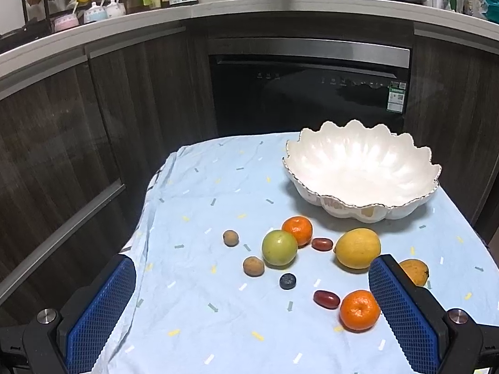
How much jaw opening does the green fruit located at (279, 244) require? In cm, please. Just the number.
4.6

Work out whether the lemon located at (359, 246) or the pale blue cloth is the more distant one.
lemon

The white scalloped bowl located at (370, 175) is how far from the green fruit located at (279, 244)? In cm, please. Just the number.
27.2

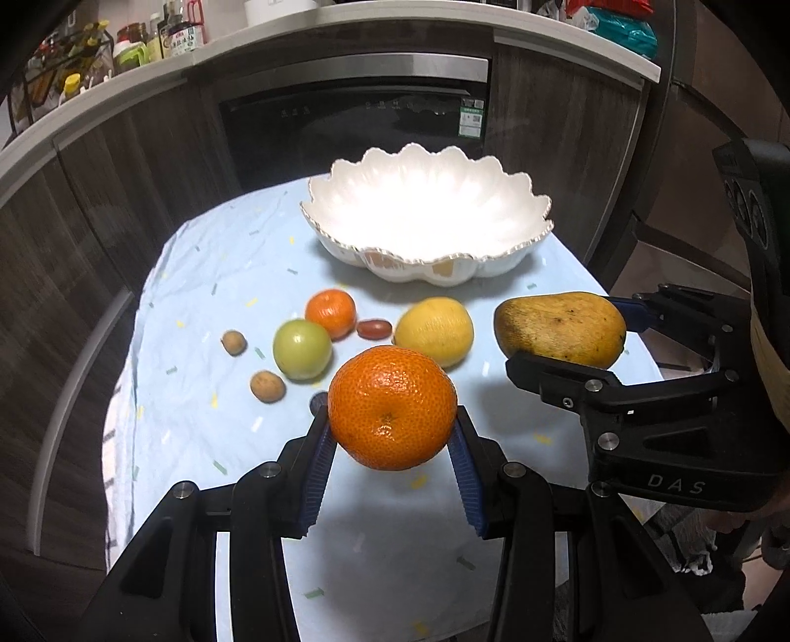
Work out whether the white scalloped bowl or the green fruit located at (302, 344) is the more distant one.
white scalloped bowl

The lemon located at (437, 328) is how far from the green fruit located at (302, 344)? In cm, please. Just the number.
10.1

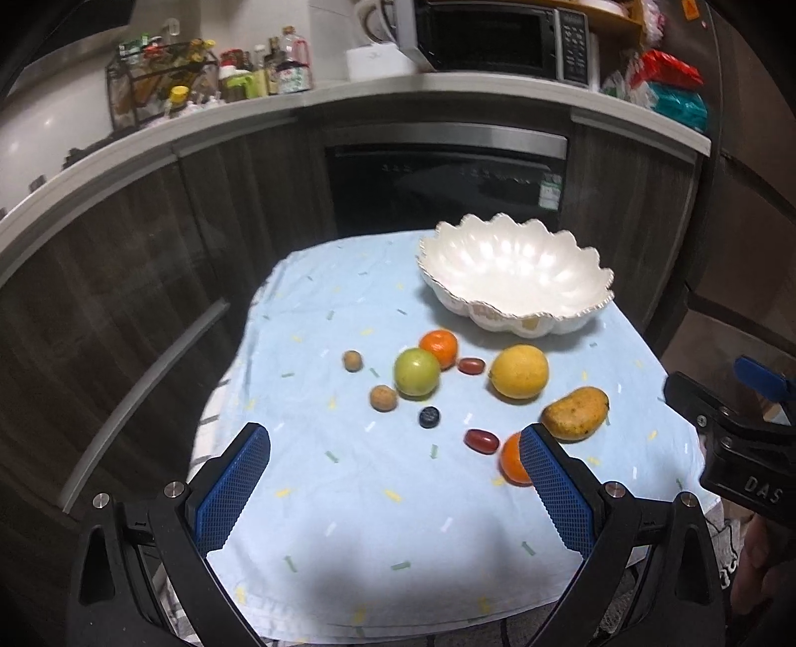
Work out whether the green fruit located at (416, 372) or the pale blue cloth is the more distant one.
green fruit

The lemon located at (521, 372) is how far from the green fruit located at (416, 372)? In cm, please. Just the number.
10.2

